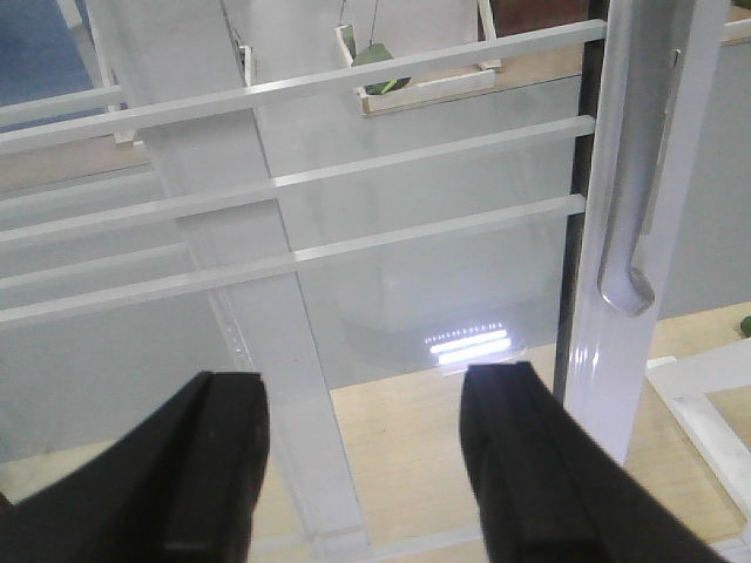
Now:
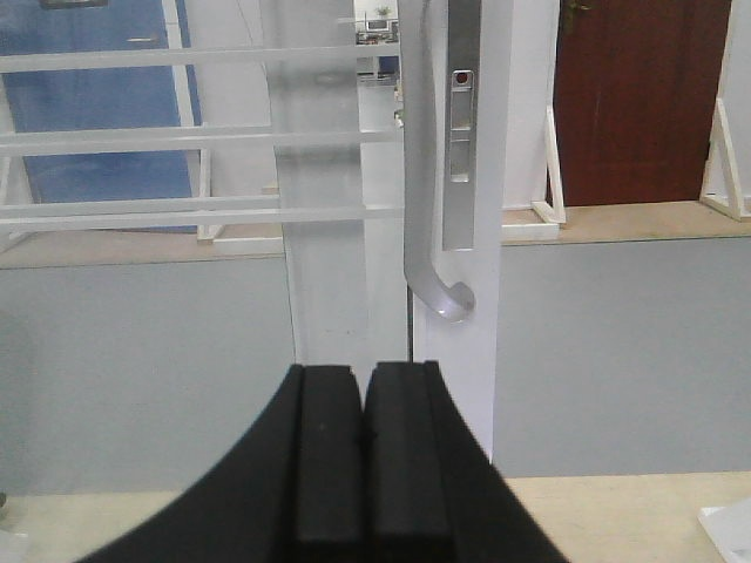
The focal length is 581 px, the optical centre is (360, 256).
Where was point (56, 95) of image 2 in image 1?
out of view
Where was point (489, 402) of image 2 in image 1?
[448, 400]
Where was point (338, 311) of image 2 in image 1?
[280, 360]
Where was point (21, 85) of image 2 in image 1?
out of view
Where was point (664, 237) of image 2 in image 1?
hidden
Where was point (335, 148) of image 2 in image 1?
[239, 211]
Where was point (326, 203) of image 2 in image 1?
[243, 266]
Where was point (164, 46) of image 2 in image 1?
out of view
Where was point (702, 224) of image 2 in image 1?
hidden
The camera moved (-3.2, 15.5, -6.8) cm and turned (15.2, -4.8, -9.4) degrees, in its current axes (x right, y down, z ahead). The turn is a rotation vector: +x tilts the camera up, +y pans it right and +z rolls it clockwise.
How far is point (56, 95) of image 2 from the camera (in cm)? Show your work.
In image 1: out of view, so can't triangulate
Estimated depth ~ 48.0 cm
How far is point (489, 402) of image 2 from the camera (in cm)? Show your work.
In image 1: (448, 400)
Lens distortion: small
Corrected for the turn = (448, 400) rotated by (-15.2, 4.8, 9.4) degrees = (470, 602)
Shift in y = 602 - 402 = 200 px
Pixels from centre = 602 - 256 = 346 px
Depth = (focal length * move down - pixels from centre * move ahead) / shift = (581 * 15.5 - 346 * (-6.8)) / 200 = (9005.5 - (-2352.8)) / 200 = 11358.3 / 200 = 56.8 cm
